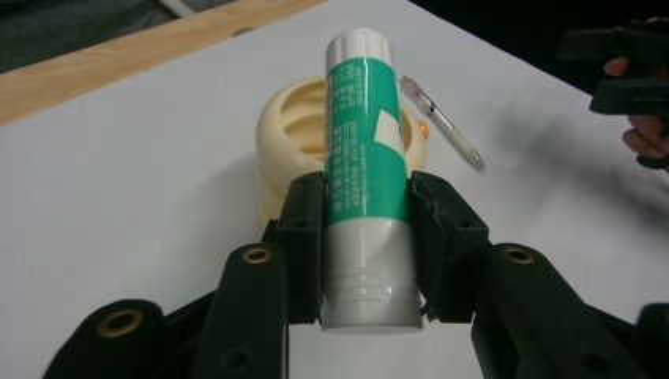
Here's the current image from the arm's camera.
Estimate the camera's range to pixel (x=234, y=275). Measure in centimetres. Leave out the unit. 6.4
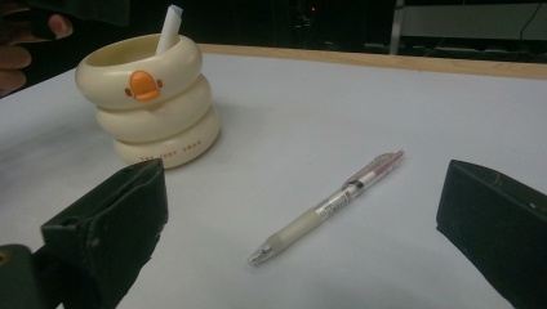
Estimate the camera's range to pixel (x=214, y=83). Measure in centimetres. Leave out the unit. 40.2
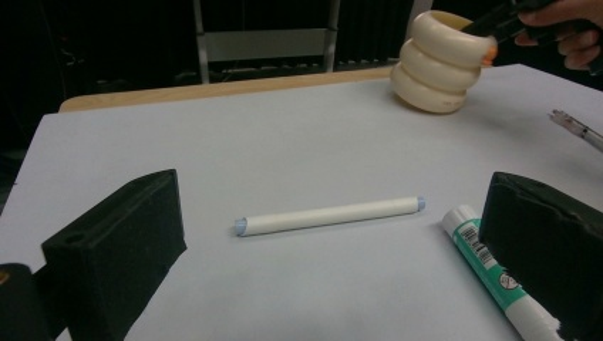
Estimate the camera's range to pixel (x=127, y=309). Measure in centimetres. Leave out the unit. 6.5
